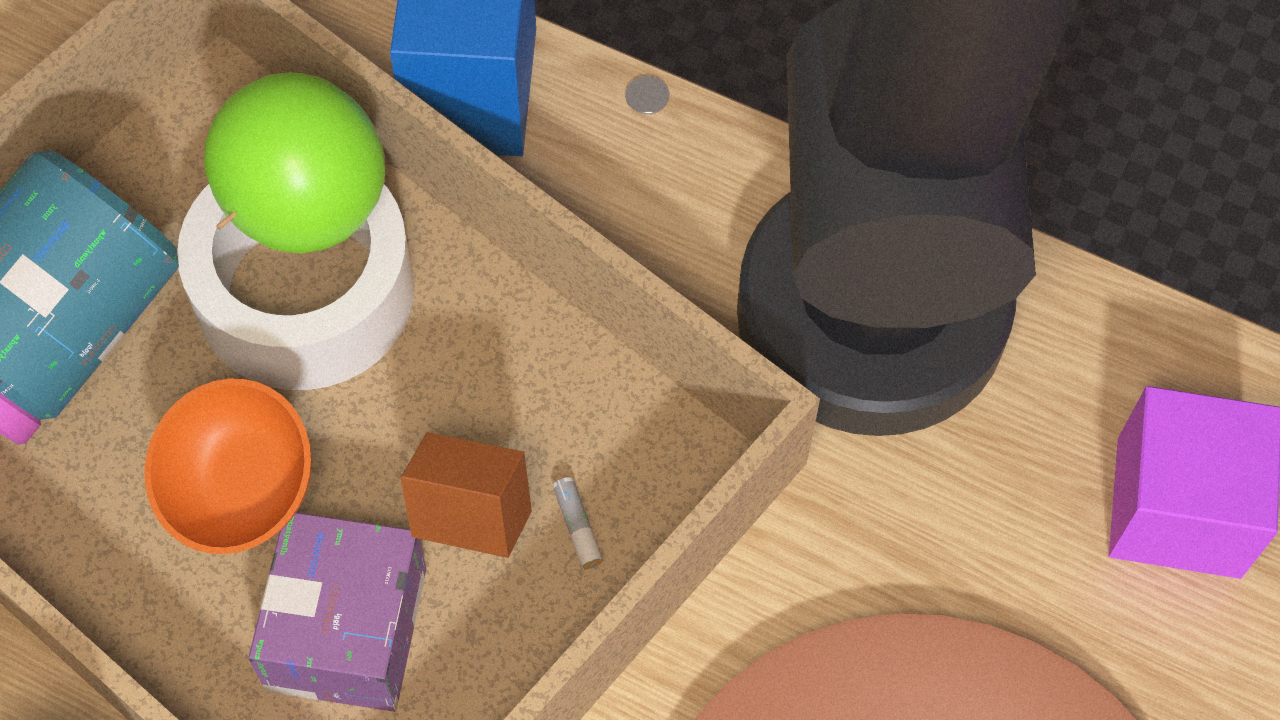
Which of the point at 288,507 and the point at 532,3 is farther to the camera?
the point at 532,3

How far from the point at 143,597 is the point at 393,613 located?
0.445 ft

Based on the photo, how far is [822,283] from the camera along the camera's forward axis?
884 mm

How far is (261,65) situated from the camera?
1.091 metres

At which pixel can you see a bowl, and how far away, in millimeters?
(228, 466), 939 millimeters

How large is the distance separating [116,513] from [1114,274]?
50.6 cm

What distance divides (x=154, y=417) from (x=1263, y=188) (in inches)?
55.61

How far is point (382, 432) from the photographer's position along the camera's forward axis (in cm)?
100.0

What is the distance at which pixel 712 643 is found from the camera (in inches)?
37.72

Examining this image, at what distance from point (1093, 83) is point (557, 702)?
56.47 inches

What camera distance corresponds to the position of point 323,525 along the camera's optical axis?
3.030 ft

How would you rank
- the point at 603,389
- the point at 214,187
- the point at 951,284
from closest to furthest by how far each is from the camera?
the point at 951,284 → the point at 214,187 → the point at 603,389

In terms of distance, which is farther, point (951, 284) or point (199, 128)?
point (199, 128)

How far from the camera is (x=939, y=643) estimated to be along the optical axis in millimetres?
943

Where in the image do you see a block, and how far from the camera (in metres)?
(467, 494), 0.888 metres

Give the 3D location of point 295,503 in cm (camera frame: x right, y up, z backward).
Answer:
(-15.1, -6.3, -90.4)

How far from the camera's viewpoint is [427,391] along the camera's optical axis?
1.010 m

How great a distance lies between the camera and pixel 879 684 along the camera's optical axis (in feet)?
3.080

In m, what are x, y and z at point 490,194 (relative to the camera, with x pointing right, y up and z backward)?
(-0.072, 0.080, -1.000)
